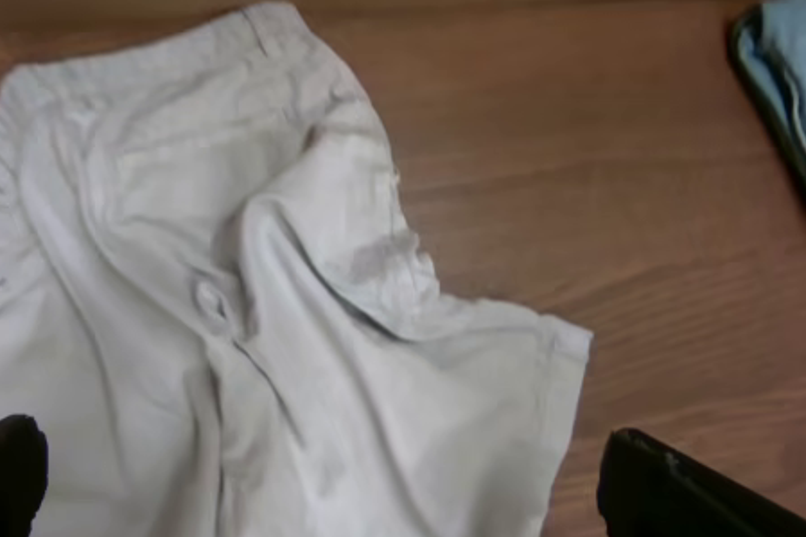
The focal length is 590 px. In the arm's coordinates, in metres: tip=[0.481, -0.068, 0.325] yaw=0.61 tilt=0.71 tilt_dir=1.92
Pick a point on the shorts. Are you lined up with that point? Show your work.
Shorts: pixel (135, 270)
Spot straight below the gripper: (221, 393)
Error right in the picture ≈ -0.066 m
Error up in the picture ≈ 0.084 m
Picture right, in the arm's axes = (cos(yaw), sin(yaw)) = (cos(0.61), sin(0.61)) = (0.820, 0.573)
Picture up, in the arm's axes = (-sin(yaw), cos(yaw)) = (-0.573, 0.820)
Move = error right × picture right + error up × picture up = -0.066 × (0.820, 0.573) + 0.084 × (-0.573, 0.820) = (-0.102, 0.031) m
New position = tip + move = (0.481, -0.068) + (-0.102, 0.031) = (0.379, -0.037) m
Distance to move = √((-0.102)² + 0.031²) = 0.107 m
Lined up (within 0.02 m)? 0.107 ≥ 0.02, so no
